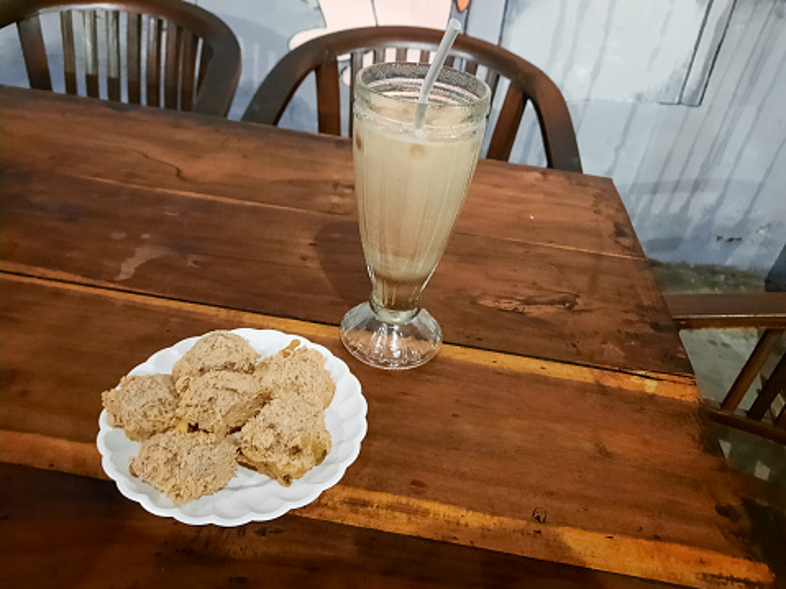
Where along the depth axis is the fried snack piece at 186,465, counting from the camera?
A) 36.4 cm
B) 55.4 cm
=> B
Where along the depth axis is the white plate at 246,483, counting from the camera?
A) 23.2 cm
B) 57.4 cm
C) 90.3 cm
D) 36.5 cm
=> B
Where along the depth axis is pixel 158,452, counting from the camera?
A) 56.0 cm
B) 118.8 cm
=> A
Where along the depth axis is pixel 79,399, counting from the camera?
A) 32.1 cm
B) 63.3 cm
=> B
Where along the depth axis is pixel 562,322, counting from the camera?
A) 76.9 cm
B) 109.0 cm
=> A
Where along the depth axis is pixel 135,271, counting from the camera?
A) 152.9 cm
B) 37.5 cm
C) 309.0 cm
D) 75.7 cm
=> D
